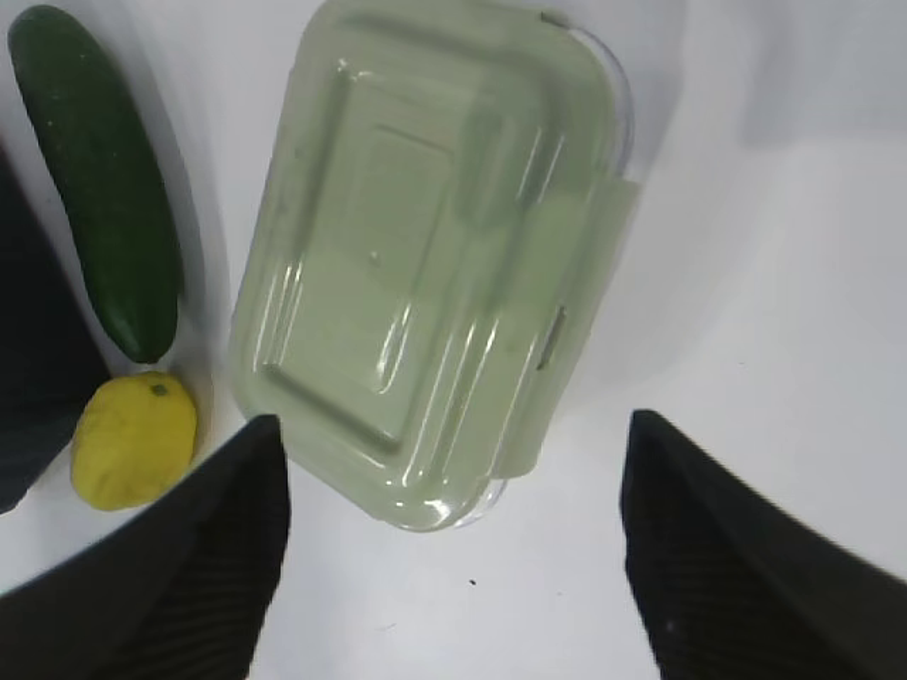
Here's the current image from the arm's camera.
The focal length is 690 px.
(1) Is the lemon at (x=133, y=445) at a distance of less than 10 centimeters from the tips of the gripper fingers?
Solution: No.
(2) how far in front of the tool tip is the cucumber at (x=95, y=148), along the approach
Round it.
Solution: 20 centimeters.
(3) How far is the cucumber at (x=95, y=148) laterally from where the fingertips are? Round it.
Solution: Left by 14 centimeters.
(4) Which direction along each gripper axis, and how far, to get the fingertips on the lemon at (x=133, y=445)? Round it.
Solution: Left by 13 centimeters, down by 9 centimeters, forward by 14 centimeters.
